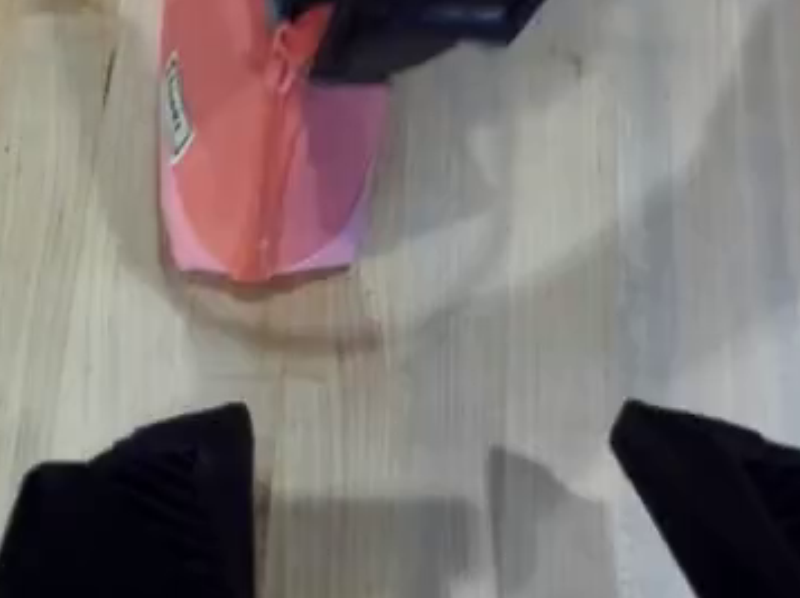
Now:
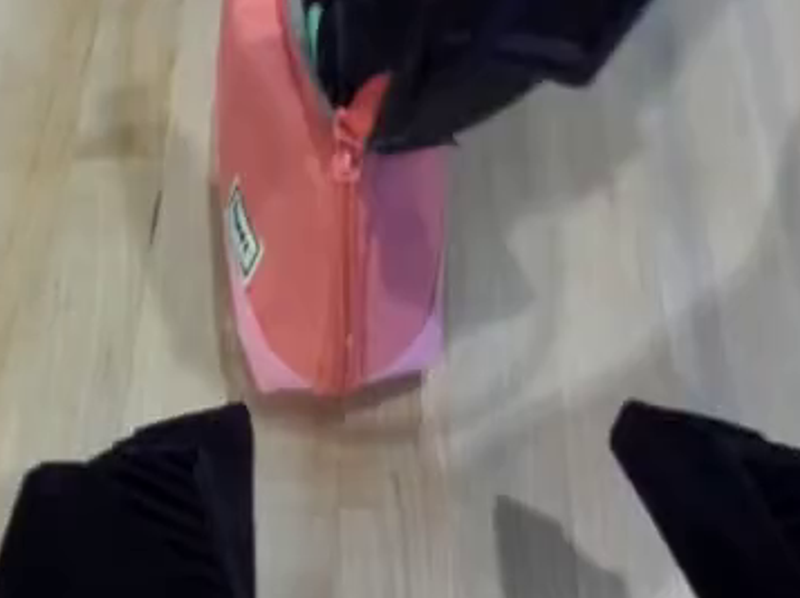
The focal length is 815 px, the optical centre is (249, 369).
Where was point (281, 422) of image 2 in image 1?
[230, 294]
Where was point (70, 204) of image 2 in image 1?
[21, 60]
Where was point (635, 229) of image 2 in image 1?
[597, 106]
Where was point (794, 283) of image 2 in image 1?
[748, 167]
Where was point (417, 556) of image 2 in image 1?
[355, 426]
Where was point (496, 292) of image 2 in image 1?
[452, 168]
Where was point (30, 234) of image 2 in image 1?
out of view
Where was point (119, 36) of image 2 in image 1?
out of view
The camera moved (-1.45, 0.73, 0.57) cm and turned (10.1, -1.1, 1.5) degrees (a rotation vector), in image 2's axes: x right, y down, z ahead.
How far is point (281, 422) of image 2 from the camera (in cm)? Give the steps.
Match in image 1: (230, 294)
Lens distortion: small
Without the rotation = (230, 294) rotated by (-10.1, 1.1, -1.5) degrees = (246, 438)
Disparity in x = 246 - 281 = -35 px
Pixels from centre = 246 - 249 = -3 px
Depth = (focal length * move right - pixels from centre * move ahead) / disparity = (815 * (-1.45) - (-3) * 0.57) / (-35) = (-1181.75 - (-1.71)) / (-35) = -1180.04 / (-35) = 33.7 cm
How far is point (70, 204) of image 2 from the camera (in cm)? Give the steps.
Match in image 1: (21, 60)
Lens distortion: small
Without the rotation = (21, 60) rotated by (-10.1, 1.1, -1.5) degrees = (43, 222)
Disparity in x = 43 - 70 = -27 px
Pixels from centre = 43 - 249 = -206 px
Depth = (focal length * move right - pixels from centre * move ahead) / disparity = (815 * (-1.45) - (-206) * 0.57) / (-27) = (-1181.75 - (-117.42)) / (-27) = -1064.33 / (-27) = 39.4 cm
